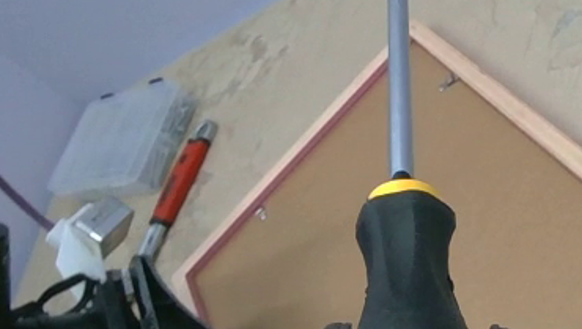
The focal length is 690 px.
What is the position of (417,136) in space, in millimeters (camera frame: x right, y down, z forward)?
(105, -24, 559)

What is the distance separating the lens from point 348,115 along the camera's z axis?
25.14 inches

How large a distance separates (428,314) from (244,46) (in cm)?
77.4

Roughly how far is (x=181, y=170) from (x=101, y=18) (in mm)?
299

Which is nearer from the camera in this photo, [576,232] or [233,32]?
[576,232]

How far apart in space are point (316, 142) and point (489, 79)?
186 mm

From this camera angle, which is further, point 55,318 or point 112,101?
point 112,101

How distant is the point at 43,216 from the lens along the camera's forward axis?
1033mm

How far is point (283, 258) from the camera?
23.65 inches

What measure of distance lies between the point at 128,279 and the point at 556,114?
0.325 m

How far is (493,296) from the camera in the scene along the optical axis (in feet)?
1.410

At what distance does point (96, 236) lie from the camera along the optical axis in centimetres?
52.3

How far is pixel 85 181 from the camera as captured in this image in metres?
0.890

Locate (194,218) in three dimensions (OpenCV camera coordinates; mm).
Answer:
(-97, 57, 748)

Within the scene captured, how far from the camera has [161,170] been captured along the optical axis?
837mm

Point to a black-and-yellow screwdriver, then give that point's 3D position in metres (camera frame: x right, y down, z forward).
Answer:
[411, 296], at (0.022, 0.024, 0.123)

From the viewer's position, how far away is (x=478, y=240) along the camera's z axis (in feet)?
1.516

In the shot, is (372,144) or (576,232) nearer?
(576,232)
